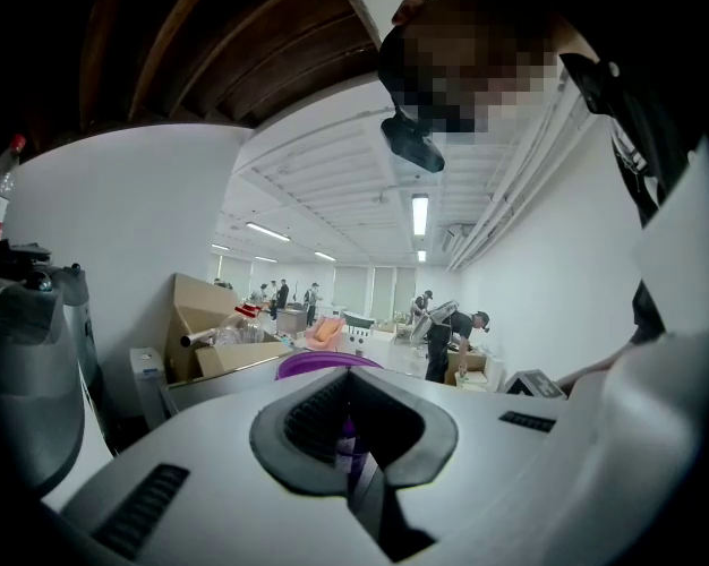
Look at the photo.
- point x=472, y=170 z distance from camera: 149.2 centimetres
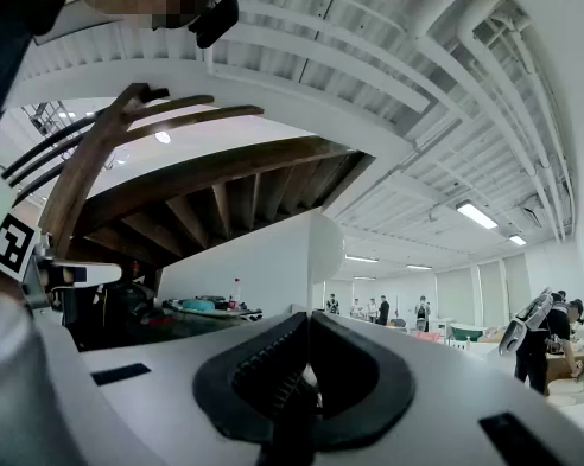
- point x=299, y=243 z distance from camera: 232.1 centimetres
